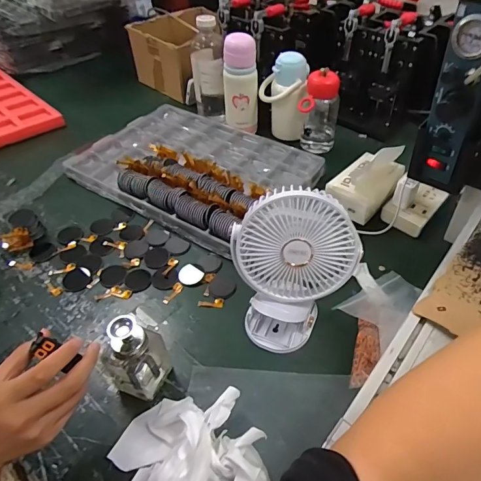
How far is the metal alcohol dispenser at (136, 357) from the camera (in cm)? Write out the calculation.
Edge pixels: (134, 316), (134, 397)
Physical span ~ 9.4 cm
Apparent span = 397 - 316 = 81 px
Focal length ~ 390 px
Distance = focal length * physical span / apparent span = 390 * 9.4 / 81 = 45.3 cm
